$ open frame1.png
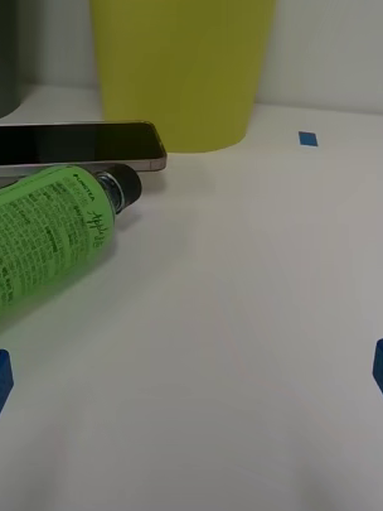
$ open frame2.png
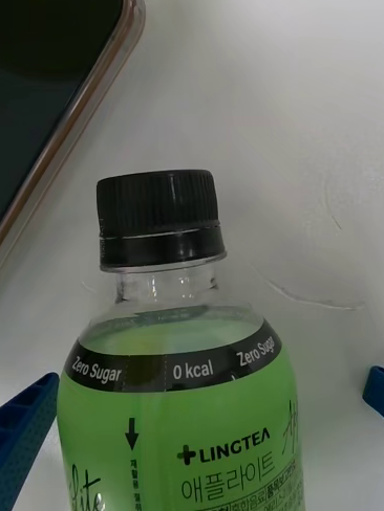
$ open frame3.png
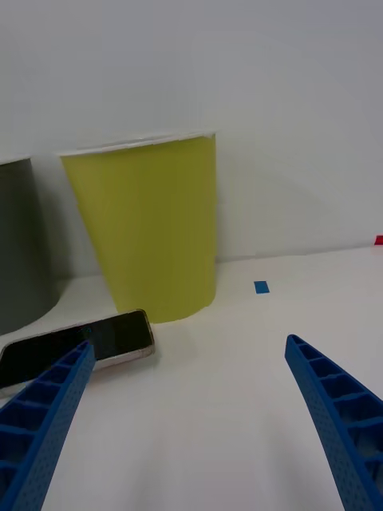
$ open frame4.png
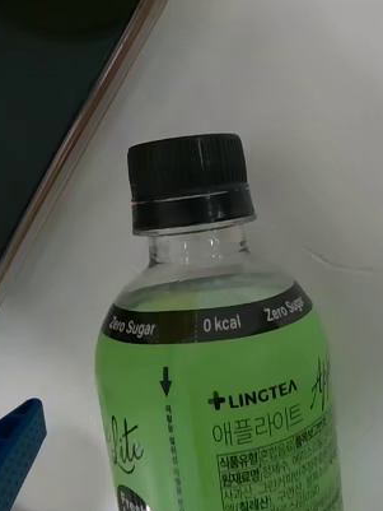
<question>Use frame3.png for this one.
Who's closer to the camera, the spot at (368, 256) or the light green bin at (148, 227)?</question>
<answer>Going with the light green bin at (148, 227).</answer>
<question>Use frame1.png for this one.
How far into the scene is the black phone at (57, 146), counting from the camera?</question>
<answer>It's about 38.7 cm away.</answer>
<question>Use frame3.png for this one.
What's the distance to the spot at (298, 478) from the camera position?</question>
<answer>Somewhere near 22.1 cm.</answer>
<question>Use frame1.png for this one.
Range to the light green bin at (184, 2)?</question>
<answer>I'd estimate 39.1 cm.</answer>
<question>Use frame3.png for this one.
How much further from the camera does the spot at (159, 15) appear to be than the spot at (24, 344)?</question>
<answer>It's 7.9 cm deeper.</answer>
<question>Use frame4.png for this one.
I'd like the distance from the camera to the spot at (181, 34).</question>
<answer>15.8 cm.</answer>
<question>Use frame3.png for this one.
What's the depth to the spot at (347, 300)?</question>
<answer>Somewhere near 41.3 cm.</answer>
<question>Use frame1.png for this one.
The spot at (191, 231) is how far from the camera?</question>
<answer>It's roughly 37.1 cm from the lens.</answer>
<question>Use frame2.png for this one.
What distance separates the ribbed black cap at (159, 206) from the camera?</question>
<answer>It's 9.4 cm away.</answer>
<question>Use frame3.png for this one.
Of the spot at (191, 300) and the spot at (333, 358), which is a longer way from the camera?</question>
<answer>The spot at (191, 300) is the more distant one.</answer>
